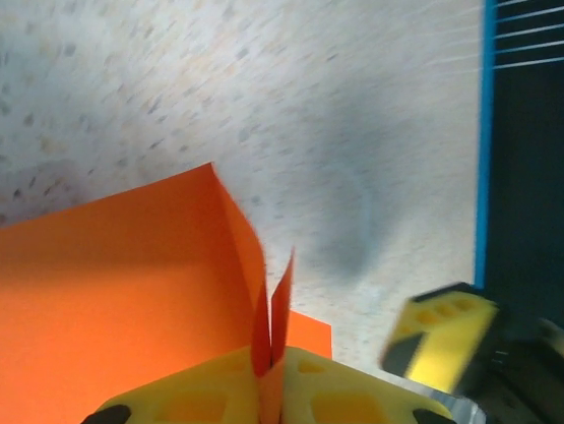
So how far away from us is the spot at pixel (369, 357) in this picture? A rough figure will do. 0.31 m.
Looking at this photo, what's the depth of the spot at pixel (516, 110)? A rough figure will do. 0.53 m.
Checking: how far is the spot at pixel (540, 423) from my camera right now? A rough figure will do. 0.19 m.
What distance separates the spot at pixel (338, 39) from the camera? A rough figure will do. 0.24 m.
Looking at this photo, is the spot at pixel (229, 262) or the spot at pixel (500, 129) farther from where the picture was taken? The spot at pixel (500, 129).
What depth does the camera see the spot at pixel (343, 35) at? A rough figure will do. 0.24 m.
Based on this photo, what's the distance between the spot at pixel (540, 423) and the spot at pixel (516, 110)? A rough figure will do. 0.45 m.
